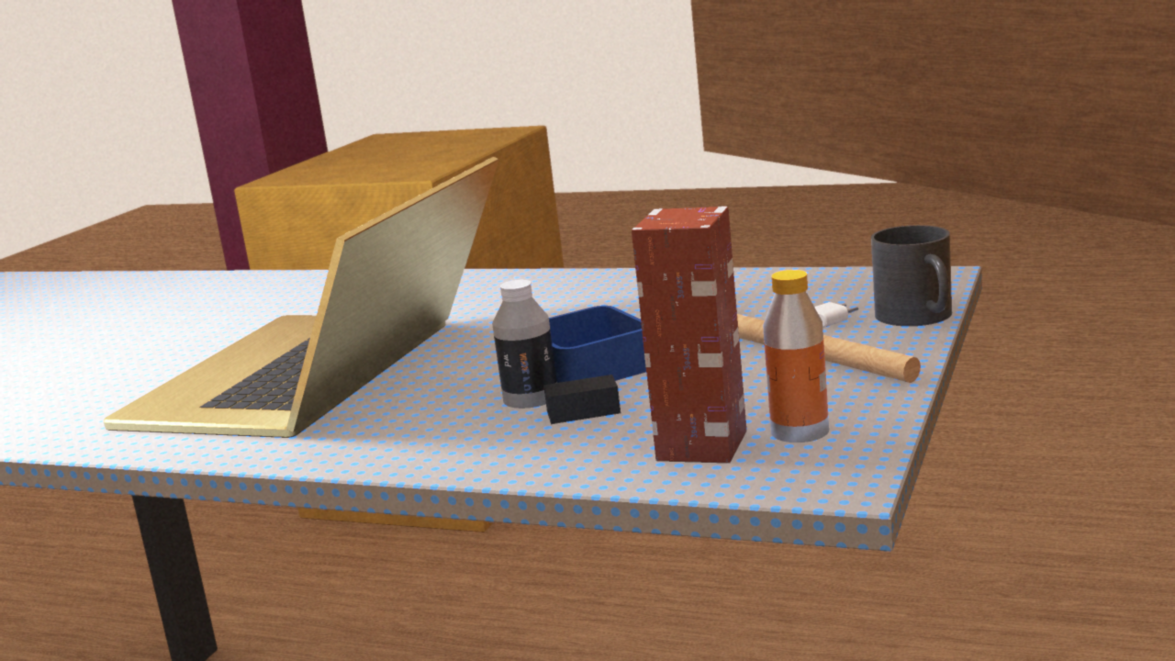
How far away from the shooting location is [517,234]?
3038mm

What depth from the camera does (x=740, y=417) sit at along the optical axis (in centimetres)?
115.2

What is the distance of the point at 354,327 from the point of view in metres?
1.31

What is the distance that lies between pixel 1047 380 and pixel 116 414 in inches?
102.01

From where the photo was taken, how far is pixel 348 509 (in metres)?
1.18

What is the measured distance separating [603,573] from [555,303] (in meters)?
1.17

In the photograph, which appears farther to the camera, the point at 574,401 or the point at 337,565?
the point at 337,565

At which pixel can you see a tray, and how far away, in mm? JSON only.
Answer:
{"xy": [600, 353], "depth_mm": 1323}

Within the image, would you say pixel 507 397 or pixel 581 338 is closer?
pixel 507 397

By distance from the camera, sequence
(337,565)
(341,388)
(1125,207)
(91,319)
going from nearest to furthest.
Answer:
(341,388) < (91,319) < (337,565) < (1125,207)

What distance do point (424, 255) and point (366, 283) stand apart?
0.429ft

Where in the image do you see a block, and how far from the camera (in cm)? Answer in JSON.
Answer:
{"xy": [582, 399], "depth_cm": 124.3}

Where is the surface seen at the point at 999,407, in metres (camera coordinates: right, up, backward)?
(1.007, -0.187, -3.242)

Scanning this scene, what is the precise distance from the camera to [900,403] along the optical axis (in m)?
1.20

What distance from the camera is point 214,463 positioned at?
1.25 meters

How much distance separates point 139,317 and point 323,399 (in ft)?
1.91

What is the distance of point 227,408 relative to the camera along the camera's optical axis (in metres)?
1.36

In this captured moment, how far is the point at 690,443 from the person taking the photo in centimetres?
112.1

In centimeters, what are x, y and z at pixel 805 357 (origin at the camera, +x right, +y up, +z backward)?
(18.4, -2.3, -111.7)
